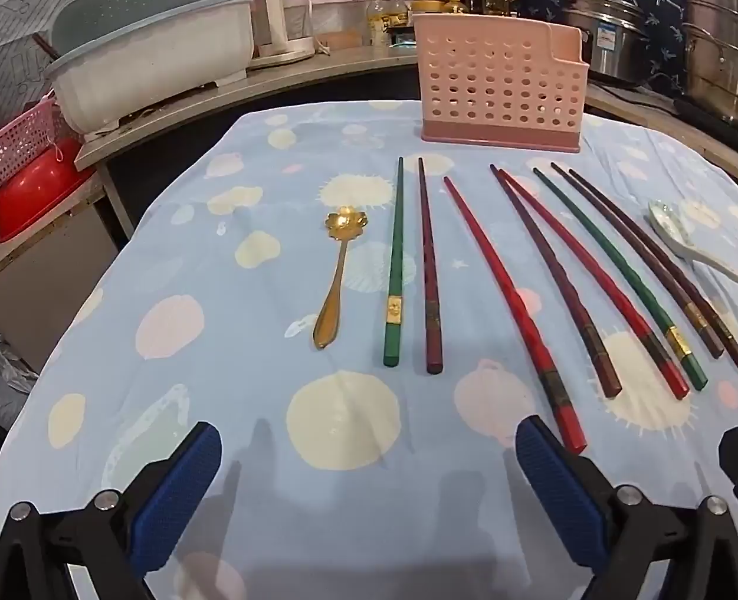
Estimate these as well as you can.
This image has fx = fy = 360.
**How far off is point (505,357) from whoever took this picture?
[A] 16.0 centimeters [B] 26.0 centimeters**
A

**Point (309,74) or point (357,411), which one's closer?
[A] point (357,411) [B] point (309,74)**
A

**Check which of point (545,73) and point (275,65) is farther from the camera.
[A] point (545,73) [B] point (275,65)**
B

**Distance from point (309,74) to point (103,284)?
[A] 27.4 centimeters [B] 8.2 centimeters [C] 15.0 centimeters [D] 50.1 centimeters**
D

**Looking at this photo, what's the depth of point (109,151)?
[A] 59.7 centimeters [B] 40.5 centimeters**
B

